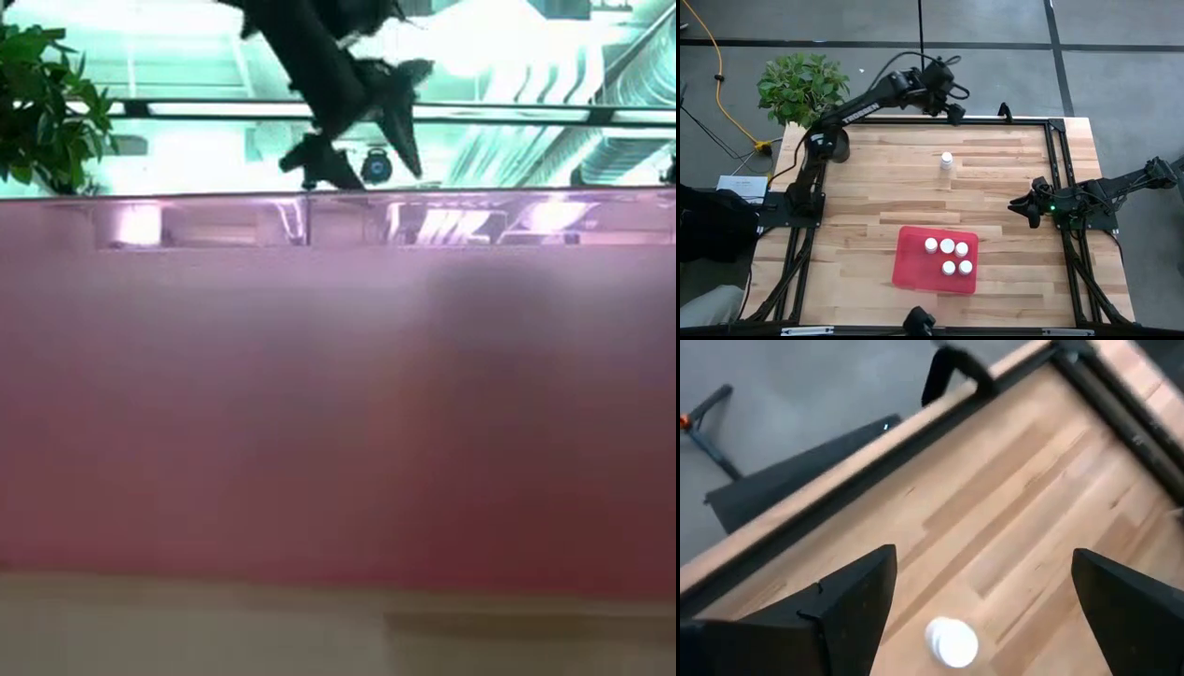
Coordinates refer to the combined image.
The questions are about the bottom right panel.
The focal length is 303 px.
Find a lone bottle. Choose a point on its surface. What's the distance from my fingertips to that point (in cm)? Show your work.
Where the fingertips would meet: at (990, 563), depth ≈ 11.0 cm
Lone bottle: at (952, 641), depth ≈ 26.7 cm
Forward = object depth − fingertip depth = 26.7 − 11.0 = 15.7 cm
Right of the fingertips ≈ -1.9 cm
Down from the fingertips ≈ 9.7 cm
Distance = √(forward² + right² + down²) = √(15.7² + (-1.9)² + 9.7²) = 18.6 cm
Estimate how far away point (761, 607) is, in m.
0.29
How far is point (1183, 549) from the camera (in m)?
0.46
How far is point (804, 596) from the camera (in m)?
0.07
